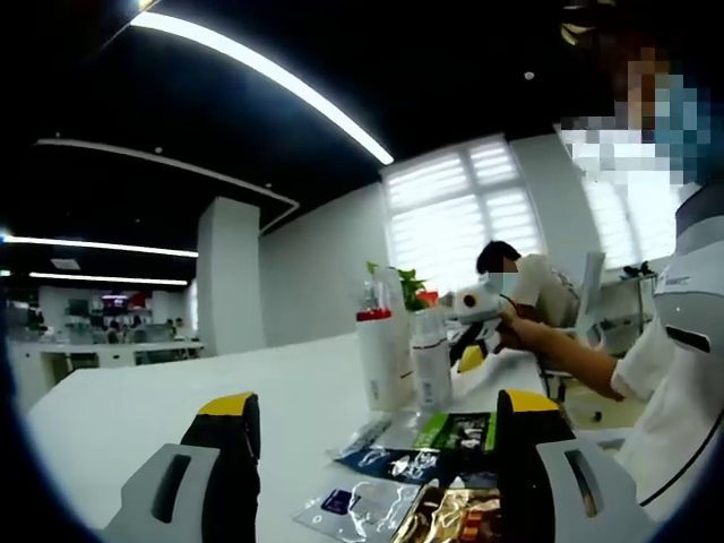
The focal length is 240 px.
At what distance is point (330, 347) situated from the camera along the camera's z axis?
3.287 ft

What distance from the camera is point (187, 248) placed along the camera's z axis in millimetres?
3854

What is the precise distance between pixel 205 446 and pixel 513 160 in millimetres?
3051

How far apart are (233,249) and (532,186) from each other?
3585 millimetres

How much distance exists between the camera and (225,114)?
1579 mm

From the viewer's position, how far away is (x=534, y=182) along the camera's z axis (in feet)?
6.520

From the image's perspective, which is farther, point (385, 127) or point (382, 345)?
point (385, 127)

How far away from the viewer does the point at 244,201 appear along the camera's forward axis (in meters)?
2.965

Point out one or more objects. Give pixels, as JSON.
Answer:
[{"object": "table", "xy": [136, 396]}]

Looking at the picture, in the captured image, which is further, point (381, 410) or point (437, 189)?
point (437, 189)

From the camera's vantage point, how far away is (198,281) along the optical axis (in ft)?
8.551

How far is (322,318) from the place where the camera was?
10.487 ft

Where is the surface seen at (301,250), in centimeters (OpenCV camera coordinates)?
(-109.8, -53.5, 350.5)

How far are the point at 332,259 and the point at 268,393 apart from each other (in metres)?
2.888

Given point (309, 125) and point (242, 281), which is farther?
point (242, 281)

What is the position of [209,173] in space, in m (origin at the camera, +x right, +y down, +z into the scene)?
(-1.883, -1.289, 2.057)

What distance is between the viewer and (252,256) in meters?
2.897

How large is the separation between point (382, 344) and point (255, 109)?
2561mm
